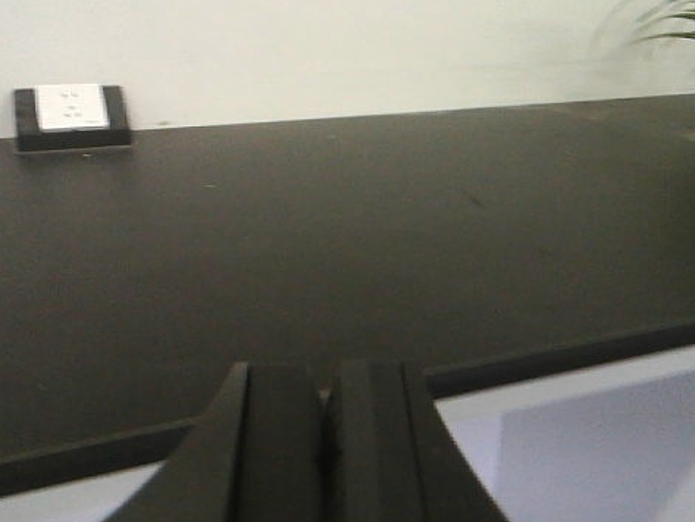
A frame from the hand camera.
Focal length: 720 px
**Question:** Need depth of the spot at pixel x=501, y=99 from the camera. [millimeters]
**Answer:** Approximately 1292 mm.

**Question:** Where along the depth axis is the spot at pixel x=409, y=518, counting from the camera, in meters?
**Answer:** It's roughly 0.085 m from the lens.

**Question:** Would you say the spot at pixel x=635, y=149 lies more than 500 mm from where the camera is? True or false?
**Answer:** true

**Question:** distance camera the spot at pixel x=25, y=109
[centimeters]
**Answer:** Looks like 93.9 cm.

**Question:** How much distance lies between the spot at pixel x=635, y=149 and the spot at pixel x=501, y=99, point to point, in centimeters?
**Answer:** Best guess: 30.6 cm.

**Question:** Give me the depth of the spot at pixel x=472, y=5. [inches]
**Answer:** Looks like 46.9 in.

